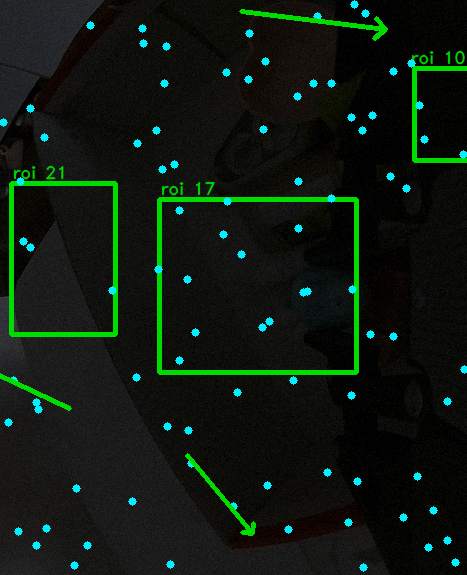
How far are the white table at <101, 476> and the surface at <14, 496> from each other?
The straight-line distance between the white table at <101, 476> and the surface at <14, 496> is 29.2 inches.
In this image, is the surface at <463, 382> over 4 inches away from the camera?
no
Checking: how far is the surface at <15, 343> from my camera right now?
The surface at <15, 343> sits 38.2 inches from the camera.
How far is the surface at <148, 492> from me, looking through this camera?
Relative to the camera, the surface at <148, 492> sits at a depth of 10.6 inches.
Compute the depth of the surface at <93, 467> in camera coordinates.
The distance from the camera to the surface at <93, 467> is 12.0 inches.
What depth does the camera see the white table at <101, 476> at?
From where the picture was taken, the white table at <101, 476> is about 11.8 inches away.
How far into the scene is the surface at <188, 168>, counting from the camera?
The camera depth at the surface at <188, 168> is 8.9 inches.
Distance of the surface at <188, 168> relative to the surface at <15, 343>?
The distance of the surface at <15, 343> from the surface at <188, 168> is about 41.8 inches.
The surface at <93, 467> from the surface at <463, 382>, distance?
Between the surface at <93, 467> and the surface at <463, 382>, the distance is 14.4 inches.
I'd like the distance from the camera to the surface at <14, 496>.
The surface at <14, 496> lies at roughly 27.0 inches from the camera.
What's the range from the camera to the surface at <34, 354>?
The surface at <34, 354> sits 13.9 inches from the camera.
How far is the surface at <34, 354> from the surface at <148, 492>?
The surface at <34, 354> and the surface at <148, 492> are 8.4 inches apart.
